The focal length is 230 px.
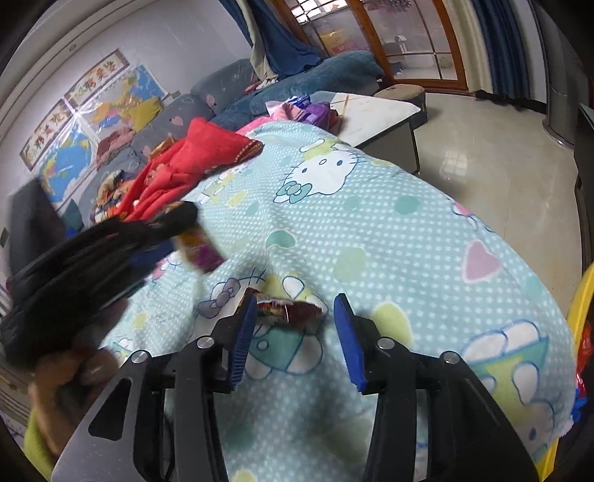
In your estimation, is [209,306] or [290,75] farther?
[290,75]

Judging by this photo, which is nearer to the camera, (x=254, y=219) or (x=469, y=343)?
(x=469, y=343)

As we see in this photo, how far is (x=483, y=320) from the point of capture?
3.38 inches

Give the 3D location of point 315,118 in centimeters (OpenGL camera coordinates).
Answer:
(5.5, 33.8, -54.6)

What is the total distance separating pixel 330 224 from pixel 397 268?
72 millimetres

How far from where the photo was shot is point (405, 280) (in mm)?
124

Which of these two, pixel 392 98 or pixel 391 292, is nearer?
pixel 391 292

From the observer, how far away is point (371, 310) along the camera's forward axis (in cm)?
12.5

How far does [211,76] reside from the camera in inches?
81.98

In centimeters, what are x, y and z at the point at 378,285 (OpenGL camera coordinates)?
(5.1, -2.6, -13.2)

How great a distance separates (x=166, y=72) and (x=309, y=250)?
10.451ft

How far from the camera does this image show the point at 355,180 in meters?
0.202

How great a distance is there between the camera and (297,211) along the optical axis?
0.711 ft

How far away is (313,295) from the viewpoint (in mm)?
149

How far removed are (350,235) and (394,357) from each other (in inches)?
4.27

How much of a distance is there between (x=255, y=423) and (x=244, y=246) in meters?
0.162

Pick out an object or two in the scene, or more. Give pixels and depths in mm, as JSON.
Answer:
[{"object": "dark wrapper", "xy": [287, 310], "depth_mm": 132}]

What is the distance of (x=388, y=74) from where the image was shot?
160.1 centimetres
